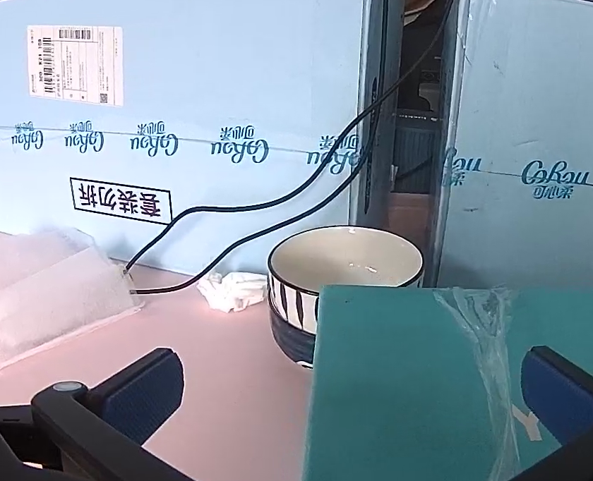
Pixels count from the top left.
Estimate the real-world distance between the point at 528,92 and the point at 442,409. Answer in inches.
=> About 10.3 in
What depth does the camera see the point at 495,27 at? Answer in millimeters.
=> About 330 mm
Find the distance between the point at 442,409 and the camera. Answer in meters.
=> About 0.178 m
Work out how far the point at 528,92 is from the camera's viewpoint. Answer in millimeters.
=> About 344 mm
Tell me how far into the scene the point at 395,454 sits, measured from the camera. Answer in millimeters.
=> About 163 mm
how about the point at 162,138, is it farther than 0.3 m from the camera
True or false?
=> True
